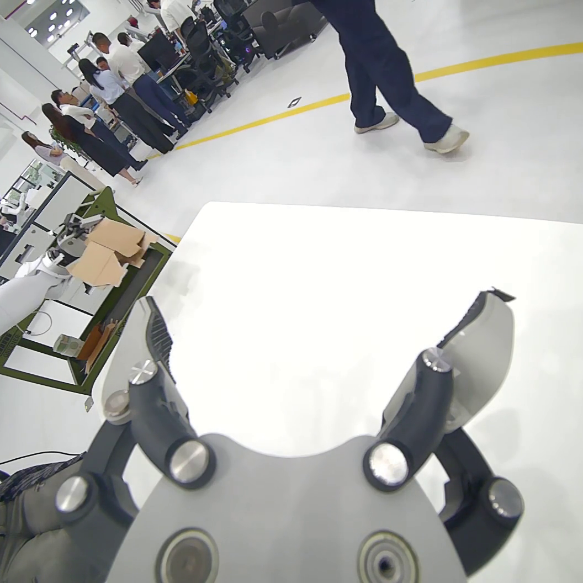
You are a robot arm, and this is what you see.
What's the biggest dimension of the carton at 116,245, in millimetres? Tell me briefly.

155 millimeters.

What's the grasp width for the carton at 116,245, in millimetres? Tell me briefly.

Around 104 millimeters across.

depth from camera for the carton at 116,245
I need it in millimetres. Tell me briefly.

Looks like 564 millimeters.

